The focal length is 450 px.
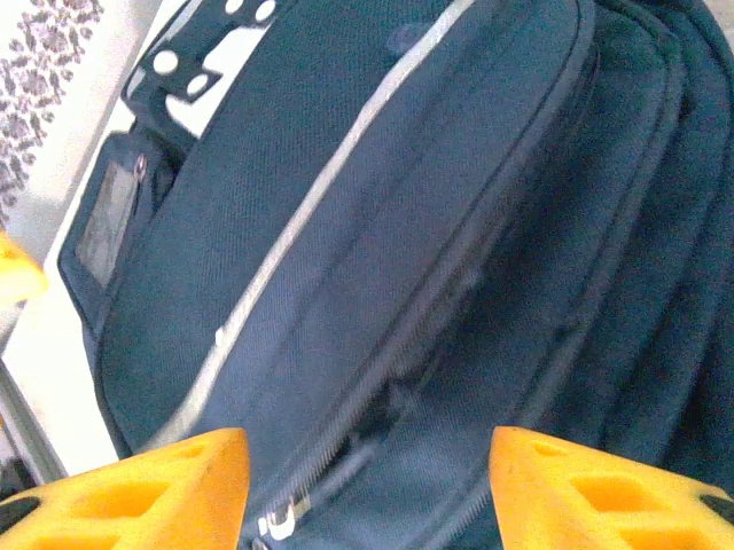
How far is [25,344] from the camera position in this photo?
1.756ft

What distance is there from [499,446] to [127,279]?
0.197m

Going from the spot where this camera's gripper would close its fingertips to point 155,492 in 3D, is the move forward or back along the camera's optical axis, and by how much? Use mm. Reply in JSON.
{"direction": "back", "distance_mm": 23}

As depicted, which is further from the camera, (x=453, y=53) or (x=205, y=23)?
(x=205, y=23)

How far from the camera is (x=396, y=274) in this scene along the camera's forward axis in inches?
5.16

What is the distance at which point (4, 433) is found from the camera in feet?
1.661

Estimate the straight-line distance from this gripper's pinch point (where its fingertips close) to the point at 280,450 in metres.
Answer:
0.054

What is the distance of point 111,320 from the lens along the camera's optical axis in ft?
0.714

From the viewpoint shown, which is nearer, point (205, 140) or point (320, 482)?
point (320, 482)

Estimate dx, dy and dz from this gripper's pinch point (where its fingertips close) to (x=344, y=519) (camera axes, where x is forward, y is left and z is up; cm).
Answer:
(3.9, 0.7, -3.6)

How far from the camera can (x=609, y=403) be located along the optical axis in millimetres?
123

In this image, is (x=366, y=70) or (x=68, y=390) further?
(x=68, y=390)

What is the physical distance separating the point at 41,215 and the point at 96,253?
0.389m

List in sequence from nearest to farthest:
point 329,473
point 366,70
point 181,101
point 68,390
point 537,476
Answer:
point 537,476 < point 329,473 < point 366,70 < point 181,101 < point 68,390

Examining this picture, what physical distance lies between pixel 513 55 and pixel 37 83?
64.9 cm

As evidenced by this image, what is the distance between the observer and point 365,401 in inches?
5.06

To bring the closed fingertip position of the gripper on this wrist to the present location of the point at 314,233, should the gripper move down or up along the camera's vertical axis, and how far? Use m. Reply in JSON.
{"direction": "up", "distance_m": 0.051}

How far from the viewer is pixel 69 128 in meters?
0.597

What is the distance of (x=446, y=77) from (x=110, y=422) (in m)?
0.195

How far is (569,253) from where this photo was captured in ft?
0.411

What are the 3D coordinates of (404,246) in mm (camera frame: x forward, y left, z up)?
(132, -11, 10)

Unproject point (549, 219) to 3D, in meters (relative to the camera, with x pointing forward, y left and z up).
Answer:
(0.131, -0.053, 0.018)

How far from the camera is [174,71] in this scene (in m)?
0.270

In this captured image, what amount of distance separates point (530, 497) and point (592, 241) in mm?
77

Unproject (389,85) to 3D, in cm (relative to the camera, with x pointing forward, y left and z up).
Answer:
(15.2, -0.7, 6.6)

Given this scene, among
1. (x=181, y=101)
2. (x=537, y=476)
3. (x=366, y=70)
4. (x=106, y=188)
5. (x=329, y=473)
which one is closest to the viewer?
(x=537, y=476)

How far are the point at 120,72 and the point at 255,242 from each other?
1.966 ft
